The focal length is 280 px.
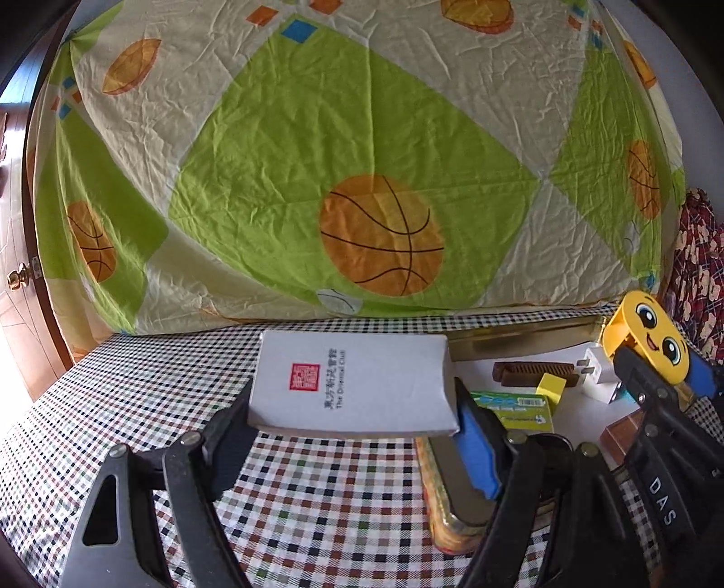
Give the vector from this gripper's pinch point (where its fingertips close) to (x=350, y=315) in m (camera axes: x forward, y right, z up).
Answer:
(0.294, -0.005, 0.025)

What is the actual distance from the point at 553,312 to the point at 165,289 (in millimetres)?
636

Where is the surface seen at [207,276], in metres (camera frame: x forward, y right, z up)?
(0.385, -0.226, 0.052)

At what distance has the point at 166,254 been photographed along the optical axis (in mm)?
366

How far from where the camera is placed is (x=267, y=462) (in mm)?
195

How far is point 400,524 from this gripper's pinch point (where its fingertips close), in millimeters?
112

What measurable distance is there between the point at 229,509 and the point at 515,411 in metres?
0.231

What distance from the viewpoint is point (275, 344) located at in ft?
0.348

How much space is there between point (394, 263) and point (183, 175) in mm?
317

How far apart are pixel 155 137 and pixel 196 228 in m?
0.165

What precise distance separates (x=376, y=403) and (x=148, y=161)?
1.464 feet

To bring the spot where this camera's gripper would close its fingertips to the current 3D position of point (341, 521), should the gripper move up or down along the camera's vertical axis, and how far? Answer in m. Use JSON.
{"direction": "down", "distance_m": 0.107}

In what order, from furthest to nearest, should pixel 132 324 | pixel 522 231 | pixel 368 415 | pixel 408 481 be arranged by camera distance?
pixel 132 324
pixel 522 231
pixel 408 481
pixel 368 415

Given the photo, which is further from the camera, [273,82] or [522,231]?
[522,231]

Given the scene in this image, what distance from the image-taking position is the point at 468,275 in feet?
1.164

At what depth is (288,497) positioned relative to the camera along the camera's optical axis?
0.540 ft

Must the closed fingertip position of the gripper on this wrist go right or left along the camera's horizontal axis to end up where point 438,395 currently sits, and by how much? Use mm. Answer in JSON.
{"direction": "right", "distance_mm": 30}

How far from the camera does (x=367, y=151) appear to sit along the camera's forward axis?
0.293 m

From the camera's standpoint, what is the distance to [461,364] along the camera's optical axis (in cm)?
28.3

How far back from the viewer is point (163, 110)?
25.0 cm

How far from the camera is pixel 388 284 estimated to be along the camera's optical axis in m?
0.362

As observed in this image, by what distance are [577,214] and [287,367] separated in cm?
46.0

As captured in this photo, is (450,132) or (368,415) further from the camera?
(450,132)

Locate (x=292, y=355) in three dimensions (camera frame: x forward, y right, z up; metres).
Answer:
(0.103, -0.023, -0.018)

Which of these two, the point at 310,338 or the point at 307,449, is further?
the point at 307,449

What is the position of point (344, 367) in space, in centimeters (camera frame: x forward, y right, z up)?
(10.0, -0.3, -2.1)

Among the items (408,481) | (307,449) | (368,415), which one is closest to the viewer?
(368,415)
